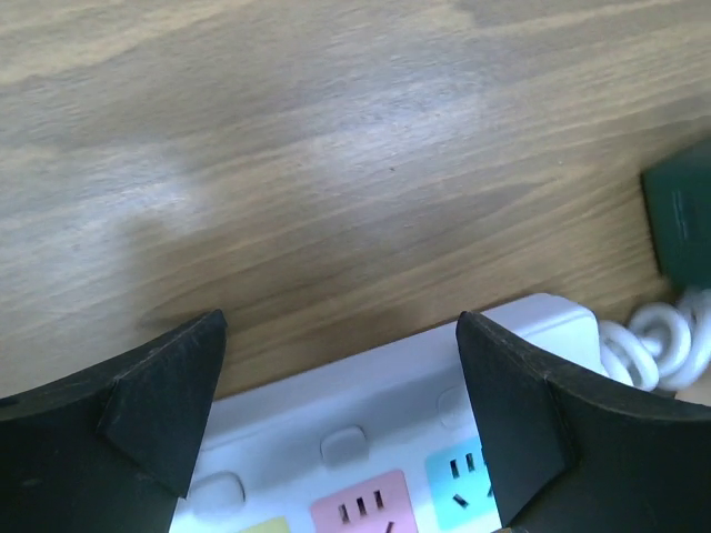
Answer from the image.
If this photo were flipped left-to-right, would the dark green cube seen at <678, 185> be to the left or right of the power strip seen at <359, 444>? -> Left.
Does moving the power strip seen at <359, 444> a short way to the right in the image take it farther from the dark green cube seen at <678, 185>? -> No.
